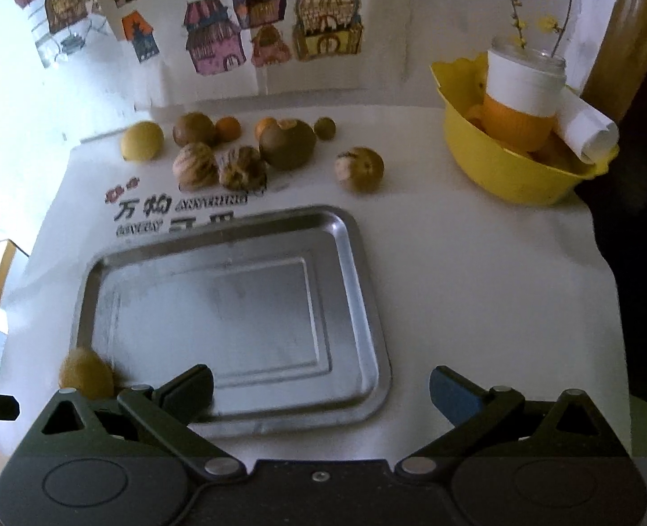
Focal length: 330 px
(1) Distance of the lemon at (x=141, y=141) from the lens? Answer in a sentence.
Solution: Its depth is about 37.7 cm.
(2) Could you check which is nearer to the camera, the yellow bowl at (x=515, y=173) or the yellow-orange mango at (x=87, y=373)? Answer in a sentence.
Solution: Pretty sure it's the yellow-orange mango.
(3) From the camera's viewpoint, is the spot at (x=104, y=212) closer in than the metal tray at (x=361, y=272)?
Solution: No
